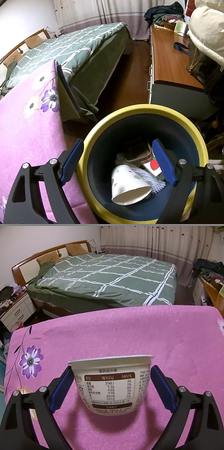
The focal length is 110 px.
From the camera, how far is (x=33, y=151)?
0.438 ft

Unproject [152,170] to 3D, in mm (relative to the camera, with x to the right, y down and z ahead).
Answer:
(93, 137, 205)

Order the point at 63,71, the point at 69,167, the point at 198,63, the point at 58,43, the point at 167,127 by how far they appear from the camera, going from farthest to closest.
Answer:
the point at 58,43 → the point at 63,71 → the point at 198,63 → the point at 167,127 → the point at 69,167

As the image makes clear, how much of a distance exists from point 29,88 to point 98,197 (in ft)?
1.047

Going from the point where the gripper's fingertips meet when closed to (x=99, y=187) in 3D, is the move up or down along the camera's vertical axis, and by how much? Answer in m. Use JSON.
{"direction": "down", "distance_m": 0.107}

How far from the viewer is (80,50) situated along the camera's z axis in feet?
2.398

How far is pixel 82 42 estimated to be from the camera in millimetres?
901

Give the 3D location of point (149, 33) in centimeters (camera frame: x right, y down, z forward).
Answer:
(86.2, -186.3, 186.3)

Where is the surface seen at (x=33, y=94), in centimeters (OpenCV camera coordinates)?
(-20.2, -4.5, 21.5)

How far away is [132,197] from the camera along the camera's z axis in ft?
0.527

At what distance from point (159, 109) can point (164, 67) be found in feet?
1.314

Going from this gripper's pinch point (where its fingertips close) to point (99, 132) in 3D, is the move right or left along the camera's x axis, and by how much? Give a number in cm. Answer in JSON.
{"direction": "left", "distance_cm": 3.0}

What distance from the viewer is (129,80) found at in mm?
1356

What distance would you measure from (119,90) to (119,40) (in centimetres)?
72.2

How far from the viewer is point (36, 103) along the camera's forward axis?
194mm

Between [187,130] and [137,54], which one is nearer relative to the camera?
[187,130]

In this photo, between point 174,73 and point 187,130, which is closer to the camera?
point 187,130

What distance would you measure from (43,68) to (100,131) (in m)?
0.268

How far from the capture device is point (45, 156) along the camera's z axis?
0.126 m

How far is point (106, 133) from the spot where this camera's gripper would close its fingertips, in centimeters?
8.1

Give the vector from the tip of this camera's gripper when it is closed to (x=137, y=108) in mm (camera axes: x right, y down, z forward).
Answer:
(42, -44, 73)

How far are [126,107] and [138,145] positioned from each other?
0.108 metres

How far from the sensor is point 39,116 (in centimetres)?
17.1

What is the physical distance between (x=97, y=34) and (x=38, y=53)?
4.155 ft

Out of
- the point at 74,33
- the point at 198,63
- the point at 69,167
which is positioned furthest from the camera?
the point at 74,33

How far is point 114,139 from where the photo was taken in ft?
0.762
